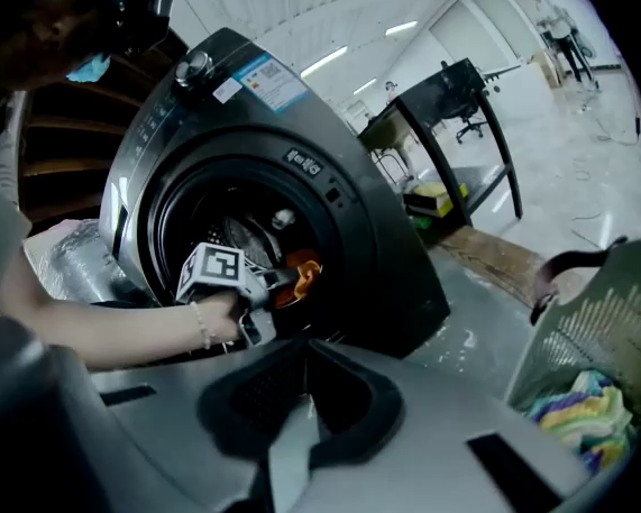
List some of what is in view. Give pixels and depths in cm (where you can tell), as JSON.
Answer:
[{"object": "orange cloth", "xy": [304, 278]}, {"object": "washing machine", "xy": [283, 192], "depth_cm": 24.9}, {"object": "black table", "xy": [451, 101]}]

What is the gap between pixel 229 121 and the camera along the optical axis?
185 millimetres

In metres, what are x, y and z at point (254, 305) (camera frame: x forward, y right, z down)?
(0.216, -0.090, 0.068)

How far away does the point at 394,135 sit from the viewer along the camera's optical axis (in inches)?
29.23

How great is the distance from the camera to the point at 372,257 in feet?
0.96

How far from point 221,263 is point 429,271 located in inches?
14.84

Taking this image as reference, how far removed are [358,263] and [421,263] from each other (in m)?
0.13

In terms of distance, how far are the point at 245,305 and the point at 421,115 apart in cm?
70.8

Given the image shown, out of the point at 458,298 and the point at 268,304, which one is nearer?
the point at 268,304

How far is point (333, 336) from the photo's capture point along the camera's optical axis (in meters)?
0.36

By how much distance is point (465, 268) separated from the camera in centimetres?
47.6

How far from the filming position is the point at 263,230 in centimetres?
69.9

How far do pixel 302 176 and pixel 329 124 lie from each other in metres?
0.09

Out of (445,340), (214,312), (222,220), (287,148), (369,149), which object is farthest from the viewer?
(369,149)

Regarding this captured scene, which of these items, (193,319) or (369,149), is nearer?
(193,319)

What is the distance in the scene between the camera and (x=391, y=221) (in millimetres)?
270

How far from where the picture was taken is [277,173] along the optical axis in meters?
0.23

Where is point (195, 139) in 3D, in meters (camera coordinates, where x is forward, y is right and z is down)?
(0.191, -0.190, -0.182)
